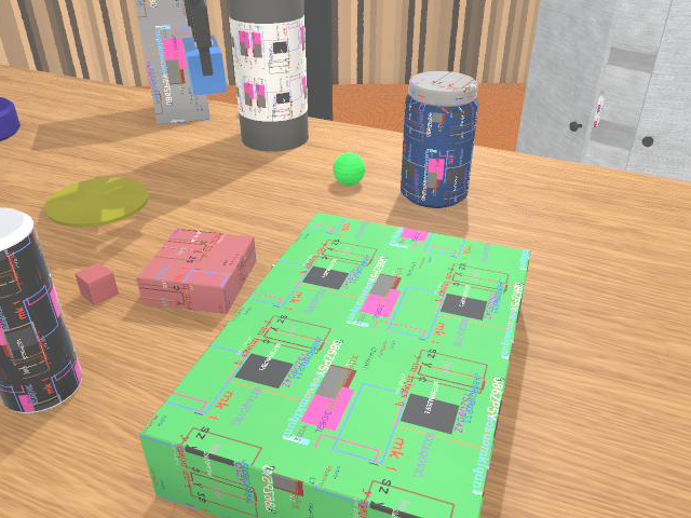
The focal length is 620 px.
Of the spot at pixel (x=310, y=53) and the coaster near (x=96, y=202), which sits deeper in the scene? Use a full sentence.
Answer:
From the camera's viewpoint, the farther of the spot at pixel (x=310, y=53) and the coaster near (x=96, y=202) is the spot at pixel (x=310, y=53).
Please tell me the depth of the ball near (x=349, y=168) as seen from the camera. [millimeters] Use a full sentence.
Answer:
From the viewpoint of this photo, the ball near (x=349, y=168) is 681 mm away.
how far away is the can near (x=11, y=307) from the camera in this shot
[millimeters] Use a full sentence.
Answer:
Along the camera's viewing axis, the can near (x=11, y=307) is 374 mm out.
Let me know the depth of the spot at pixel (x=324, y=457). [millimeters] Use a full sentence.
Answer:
Measured from the camera, the spot at pixel (x=324, y=457) is 324 mm away.
